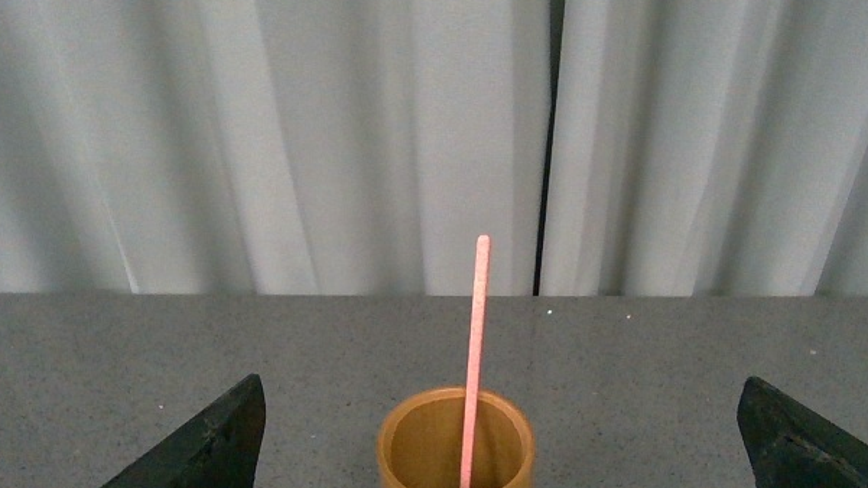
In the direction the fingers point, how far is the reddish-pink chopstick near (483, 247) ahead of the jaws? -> 197 mm more.
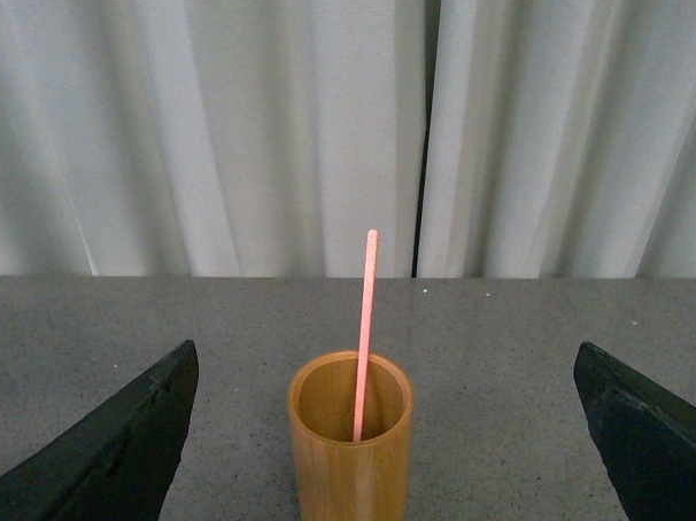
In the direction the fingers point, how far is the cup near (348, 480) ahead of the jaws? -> 90 mm more.
